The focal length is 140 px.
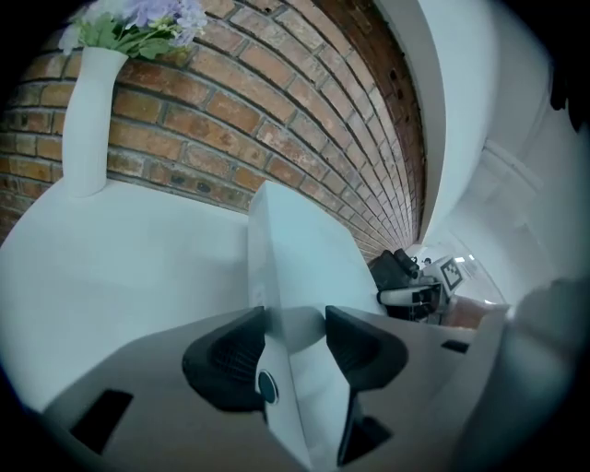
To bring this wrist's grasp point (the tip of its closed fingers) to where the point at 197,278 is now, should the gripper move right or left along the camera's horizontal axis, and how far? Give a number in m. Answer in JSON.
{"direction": "left", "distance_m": 0.154}

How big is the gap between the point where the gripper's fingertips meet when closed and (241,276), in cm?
16.6

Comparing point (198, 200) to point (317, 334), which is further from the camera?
point (198, 200)

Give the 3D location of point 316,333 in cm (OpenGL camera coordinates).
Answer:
(1.7, -7.4, -9.4)

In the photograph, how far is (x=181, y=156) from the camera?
0.723 ft

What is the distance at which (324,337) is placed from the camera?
0.095m

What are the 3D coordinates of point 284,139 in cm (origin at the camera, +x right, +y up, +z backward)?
(-2.4, 23.3, -29.4)

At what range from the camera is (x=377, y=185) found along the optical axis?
57.1 centimetres

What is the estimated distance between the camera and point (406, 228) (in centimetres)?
129.7

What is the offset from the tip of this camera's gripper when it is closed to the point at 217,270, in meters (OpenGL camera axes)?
(-0.138, -0.003, -0.104)

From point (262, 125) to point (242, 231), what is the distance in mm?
249

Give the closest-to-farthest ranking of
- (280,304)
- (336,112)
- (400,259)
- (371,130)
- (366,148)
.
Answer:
(280,304) → (336,112) → (371,130) → (366,148) → (400,259)

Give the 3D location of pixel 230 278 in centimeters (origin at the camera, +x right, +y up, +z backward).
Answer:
(-10.9, -7.1, -21.9)

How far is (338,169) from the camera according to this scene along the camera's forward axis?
42.2 cm

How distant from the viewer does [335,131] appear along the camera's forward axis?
0.324 metres

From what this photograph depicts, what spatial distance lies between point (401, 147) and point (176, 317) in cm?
84.7

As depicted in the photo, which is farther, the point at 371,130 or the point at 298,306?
the point at 371,130

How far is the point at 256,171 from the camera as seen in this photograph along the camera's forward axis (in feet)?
1.065

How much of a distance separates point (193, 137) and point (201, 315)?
1.050ft

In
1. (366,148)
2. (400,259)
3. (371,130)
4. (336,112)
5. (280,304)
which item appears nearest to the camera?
(280,304)

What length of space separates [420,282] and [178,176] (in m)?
0.563

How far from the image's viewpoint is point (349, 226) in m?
0.706

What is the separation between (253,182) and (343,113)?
30.9 centimetres

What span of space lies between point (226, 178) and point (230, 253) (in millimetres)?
184

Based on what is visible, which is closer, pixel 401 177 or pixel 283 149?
pixel 283 149

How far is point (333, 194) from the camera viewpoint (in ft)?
1.613

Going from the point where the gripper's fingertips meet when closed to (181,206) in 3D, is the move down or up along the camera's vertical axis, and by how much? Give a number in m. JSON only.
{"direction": "up", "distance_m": 0.122}
